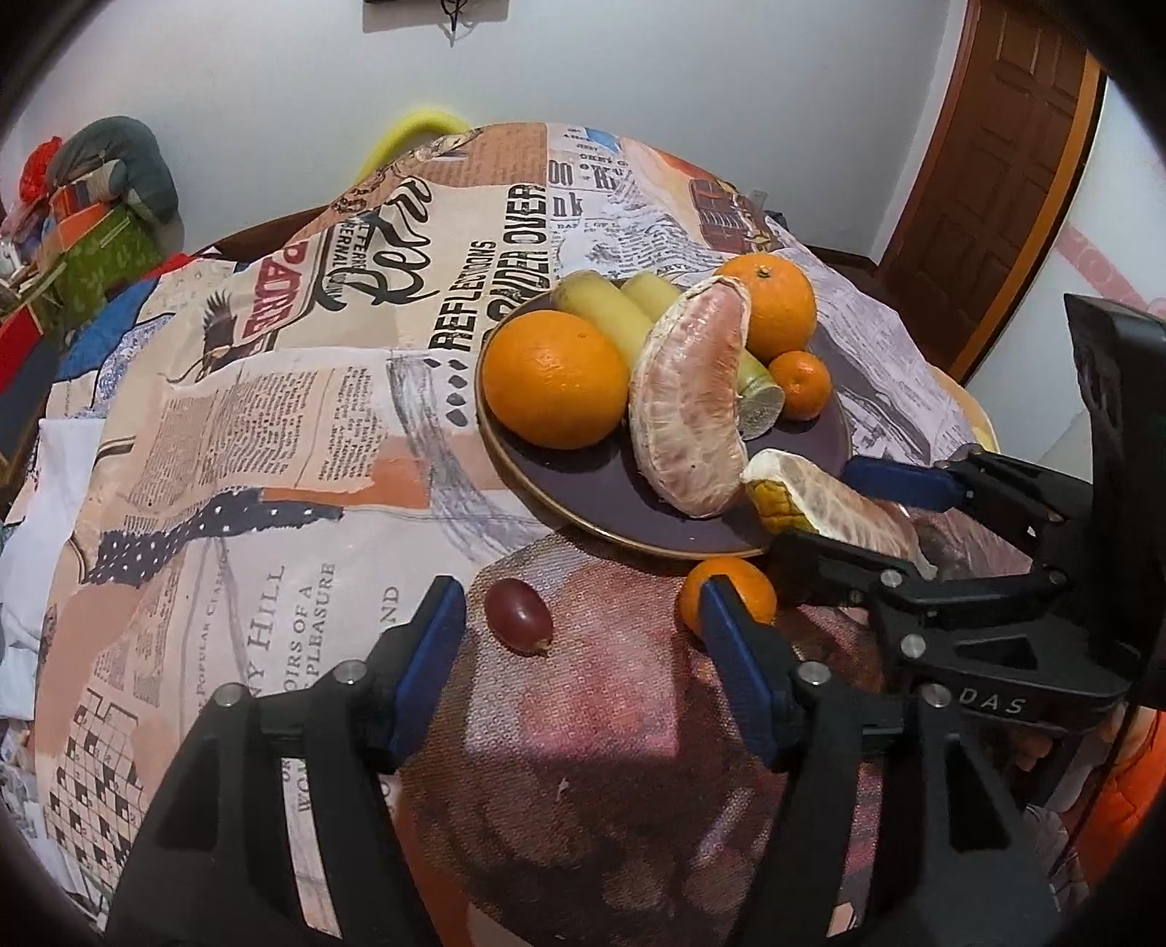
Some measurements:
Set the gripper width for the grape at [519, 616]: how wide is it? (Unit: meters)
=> That'd be about 0.020 meters.
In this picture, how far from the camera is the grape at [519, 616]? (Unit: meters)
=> It's roughly 0.136 meters from the lens.
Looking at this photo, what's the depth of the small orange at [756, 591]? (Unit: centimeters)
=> It's roughly 13.7 centimeters from the lens.
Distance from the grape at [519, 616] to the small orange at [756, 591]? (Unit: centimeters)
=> Straight line: 7.8 centimeters.
